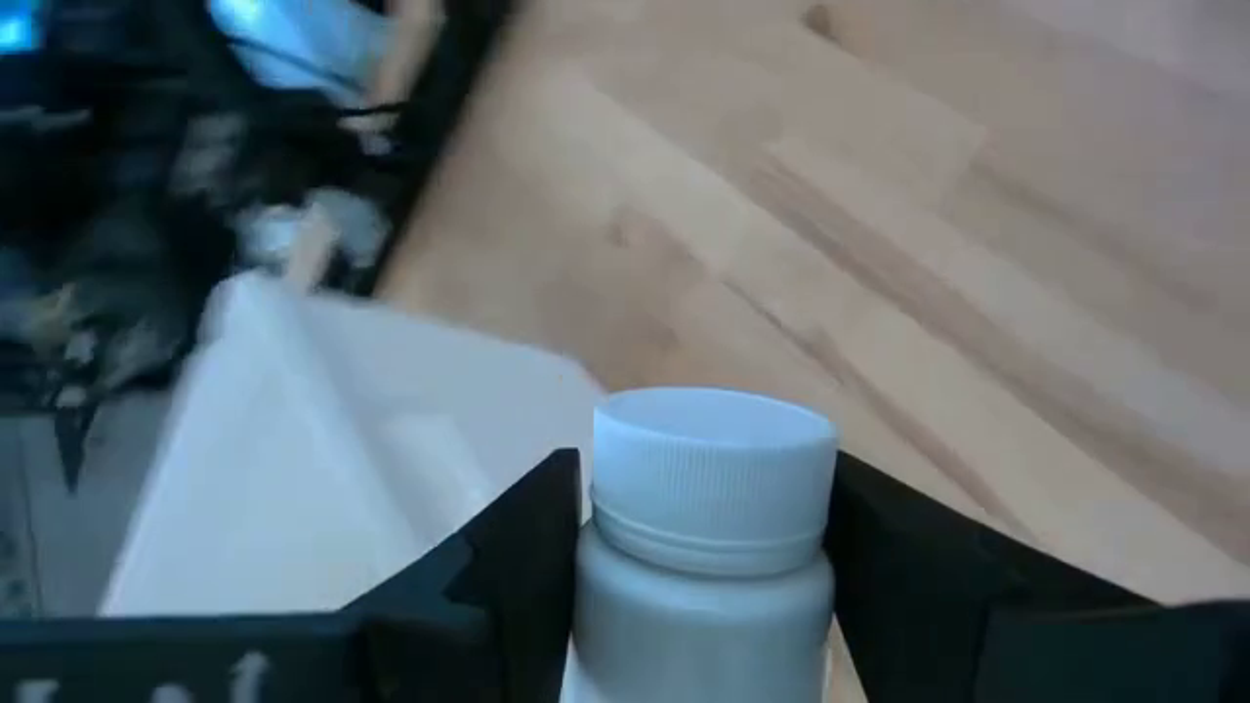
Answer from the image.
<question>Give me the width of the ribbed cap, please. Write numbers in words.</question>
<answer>three centimetres</answer>
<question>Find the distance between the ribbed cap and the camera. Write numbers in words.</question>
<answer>eight centimetres</answer>
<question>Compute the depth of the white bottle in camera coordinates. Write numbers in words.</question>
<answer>eight centimetres</answer>
